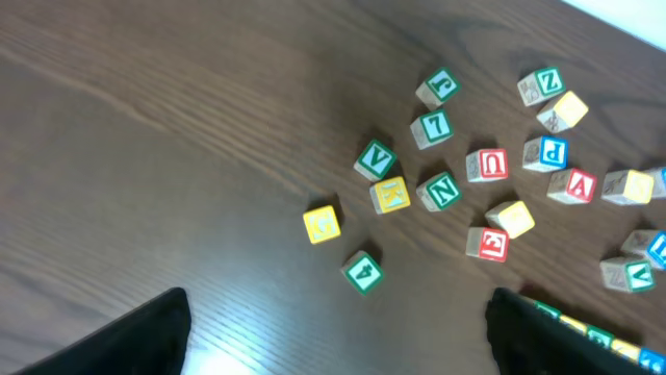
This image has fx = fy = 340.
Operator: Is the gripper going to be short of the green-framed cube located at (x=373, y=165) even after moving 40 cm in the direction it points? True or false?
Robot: False.
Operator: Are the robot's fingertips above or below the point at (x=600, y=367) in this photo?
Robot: Above.
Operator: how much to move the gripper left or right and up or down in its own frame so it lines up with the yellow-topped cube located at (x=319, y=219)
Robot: Left by 1.5 cm; down by 9.9 cm.
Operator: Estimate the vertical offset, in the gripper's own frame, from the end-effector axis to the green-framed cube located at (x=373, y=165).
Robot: Down by 5.6 cm.
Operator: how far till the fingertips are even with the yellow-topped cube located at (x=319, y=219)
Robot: 21.0 cm.
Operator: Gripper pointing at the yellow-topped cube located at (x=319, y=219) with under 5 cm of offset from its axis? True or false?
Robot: False.
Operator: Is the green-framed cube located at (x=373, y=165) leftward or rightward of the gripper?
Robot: Right.
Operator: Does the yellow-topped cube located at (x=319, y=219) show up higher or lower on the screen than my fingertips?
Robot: Higher.
